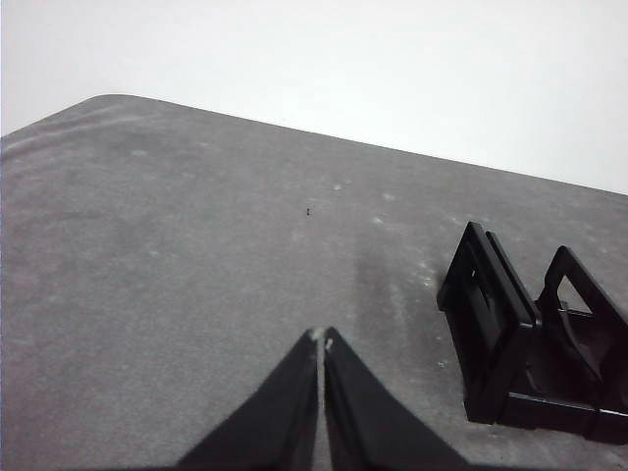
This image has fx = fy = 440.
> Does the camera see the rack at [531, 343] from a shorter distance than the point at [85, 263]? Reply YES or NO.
YES
